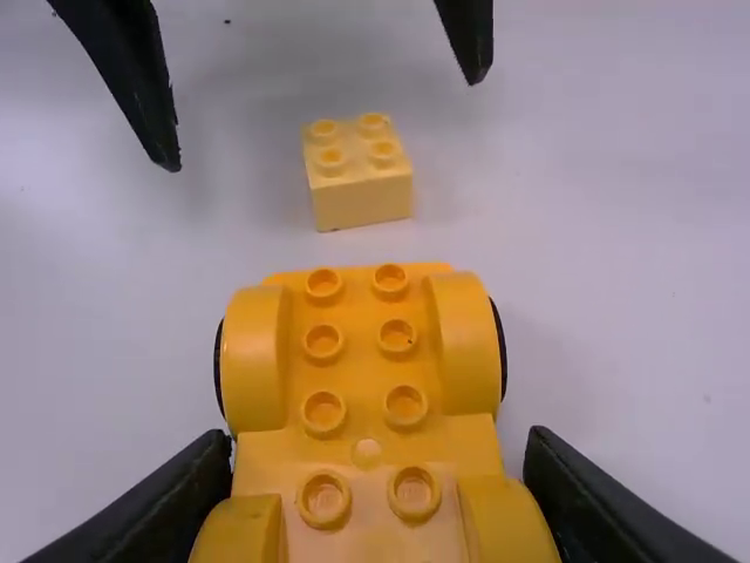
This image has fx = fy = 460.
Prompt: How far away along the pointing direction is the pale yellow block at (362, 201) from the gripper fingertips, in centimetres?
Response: 7.4 cm or so.

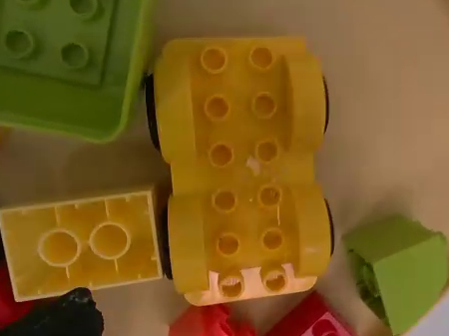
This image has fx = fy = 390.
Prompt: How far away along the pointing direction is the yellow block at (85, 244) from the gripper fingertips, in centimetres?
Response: 3.9 cm or so.

